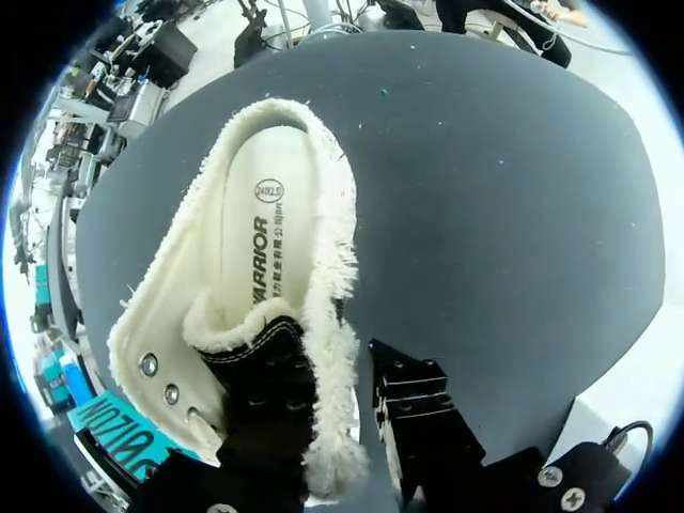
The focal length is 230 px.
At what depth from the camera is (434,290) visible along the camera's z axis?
123mm

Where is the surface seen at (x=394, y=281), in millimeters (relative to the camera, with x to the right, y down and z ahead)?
(26, 11, 126)

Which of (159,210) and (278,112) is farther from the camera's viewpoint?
(159,210)

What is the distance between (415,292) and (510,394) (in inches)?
4.81

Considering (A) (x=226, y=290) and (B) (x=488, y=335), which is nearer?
(A) (x=226, y=290)

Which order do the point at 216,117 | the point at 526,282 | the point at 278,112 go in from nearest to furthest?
1. the point at 278,112
2. the point at 526,282
3. the point at 216,117

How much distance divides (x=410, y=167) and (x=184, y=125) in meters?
0.207

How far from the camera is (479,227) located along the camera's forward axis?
118 millimetres

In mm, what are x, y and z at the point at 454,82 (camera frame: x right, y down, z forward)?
(79, -133, 114)

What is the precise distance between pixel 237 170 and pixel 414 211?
9.5cm

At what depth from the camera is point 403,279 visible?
0.411 ft

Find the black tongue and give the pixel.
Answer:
(268, 358)

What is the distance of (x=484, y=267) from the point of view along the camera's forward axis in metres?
0.119

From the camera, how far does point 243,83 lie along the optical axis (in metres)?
0.133

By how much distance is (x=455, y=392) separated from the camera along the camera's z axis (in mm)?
124

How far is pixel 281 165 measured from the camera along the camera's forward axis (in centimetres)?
8.5

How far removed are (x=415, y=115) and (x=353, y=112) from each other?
40mm

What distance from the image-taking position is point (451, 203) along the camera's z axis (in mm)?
120
